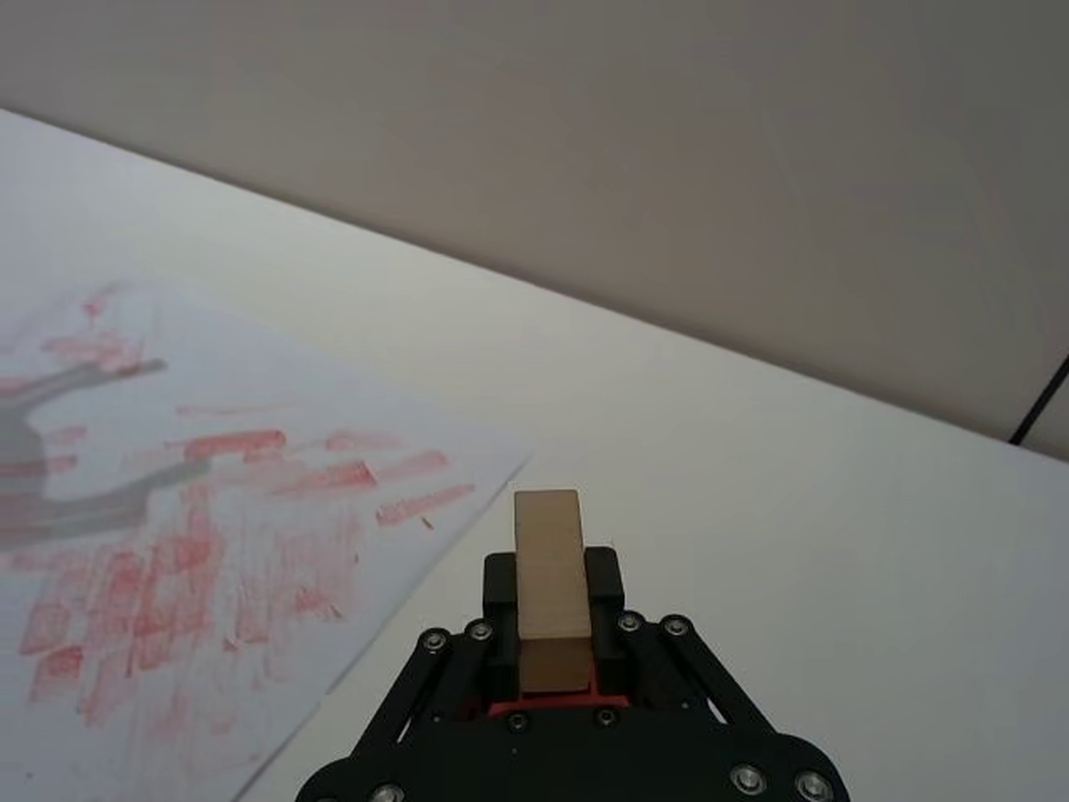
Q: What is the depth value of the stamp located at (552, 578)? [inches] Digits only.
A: 6.2
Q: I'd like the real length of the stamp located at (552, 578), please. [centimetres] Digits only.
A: 4.9
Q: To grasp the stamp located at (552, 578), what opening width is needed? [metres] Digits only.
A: 0.017
